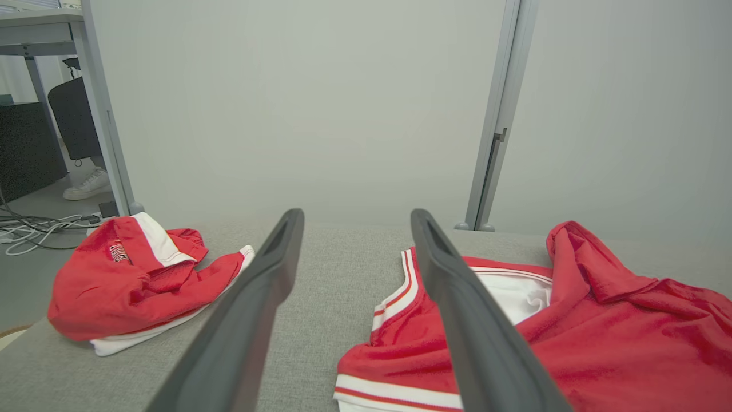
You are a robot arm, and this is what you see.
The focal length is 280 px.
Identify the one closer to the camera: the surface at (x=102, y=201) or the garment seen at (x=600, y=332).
The garment seen at (x=600, y=332).

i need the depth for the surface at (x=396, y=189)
About 74.7 centimetres.

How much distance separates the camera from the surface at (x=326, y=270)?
About 34.6 centimetres.

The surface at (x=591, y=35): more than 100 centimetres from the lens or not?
Nope.

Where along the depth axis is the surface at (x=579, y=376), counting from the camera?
About 21.6 centimetres.

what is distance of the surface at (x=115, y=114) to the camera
About 71.8 centimetres.

